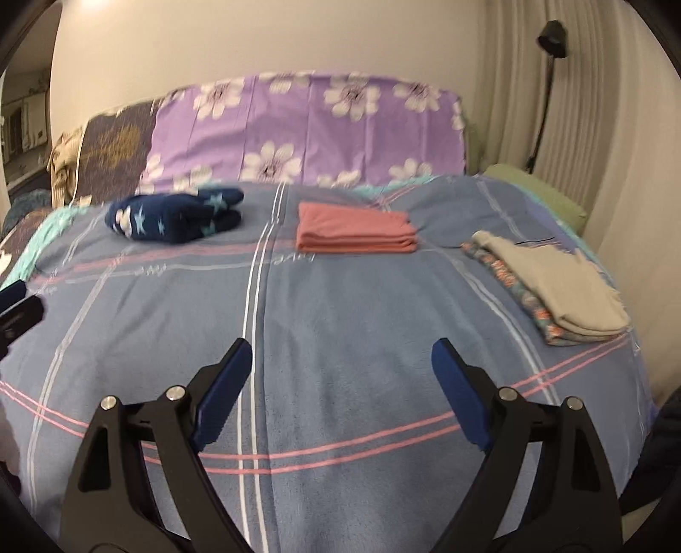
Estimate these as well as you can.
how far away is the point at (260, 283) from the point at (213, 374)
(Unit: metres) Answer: 0.274
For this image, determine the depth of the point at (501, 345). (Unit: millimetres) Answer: 253
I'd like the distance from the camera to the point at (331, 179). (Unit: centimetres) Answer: 98.4
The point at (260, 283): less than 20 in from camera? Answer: yes
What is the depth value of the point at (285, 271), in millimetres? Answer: 372
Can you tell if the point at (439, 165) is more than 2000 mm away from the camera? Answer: no
